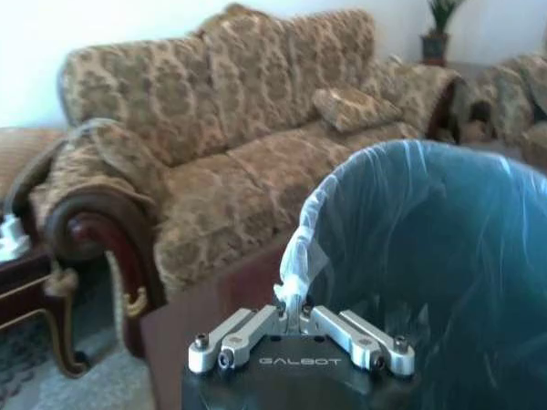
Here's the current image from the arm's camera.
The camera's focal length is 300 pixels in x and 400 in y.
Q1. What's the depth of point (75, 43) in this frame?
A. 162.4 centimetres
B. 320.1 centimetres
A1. A. 162.4 centimetres

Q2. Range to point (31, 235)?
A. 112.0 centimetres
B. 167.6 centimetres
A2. A. 112.0 centimetres

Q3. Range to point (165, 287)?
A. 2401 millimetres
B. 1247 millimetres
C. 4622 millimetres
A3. B. 1247 millimetres

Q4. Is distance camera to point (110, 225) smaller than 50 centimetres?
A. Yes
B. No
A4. B. No

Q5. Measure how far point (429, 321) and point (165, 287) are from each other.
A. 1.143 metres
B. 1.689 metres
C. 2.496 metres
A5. A. 1.143 metres

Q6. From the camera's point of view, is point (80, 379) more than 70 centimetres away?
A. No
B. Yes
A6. B. Yes

